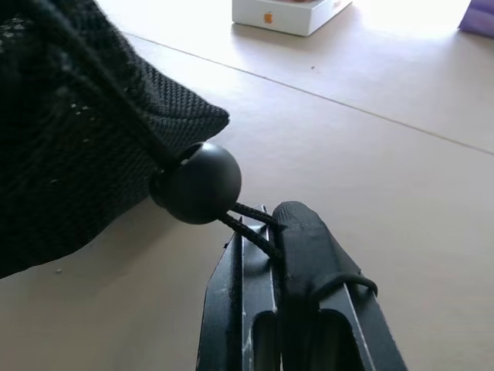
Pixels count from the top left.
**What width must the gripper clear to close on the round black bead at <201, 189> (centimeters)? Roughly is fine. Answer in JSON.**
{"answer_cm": 2}

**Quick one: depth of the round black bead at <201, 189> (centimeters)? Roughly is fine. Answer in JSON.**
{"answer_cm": 7}

